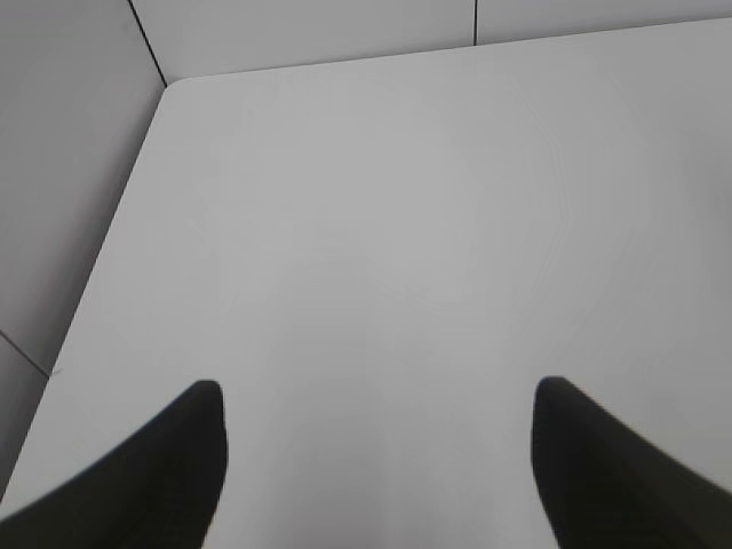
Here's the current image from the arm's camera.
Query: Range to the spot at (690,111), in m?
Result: Estimated at 0.555 m.
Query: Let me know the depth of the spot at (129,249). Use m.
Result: I'd estimate 0.512 m.
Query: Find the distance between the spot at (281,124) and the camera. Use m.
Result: Approximately 0.621 m.
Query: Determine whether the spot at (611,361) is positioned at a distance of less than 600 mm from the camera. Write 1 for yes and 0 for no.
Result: 1
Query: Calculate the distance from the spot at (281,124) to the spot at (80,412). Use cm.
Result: It's about 35.5 cm.
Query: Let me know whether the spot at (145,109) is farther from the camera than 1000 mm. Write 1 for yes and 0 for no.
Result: 0
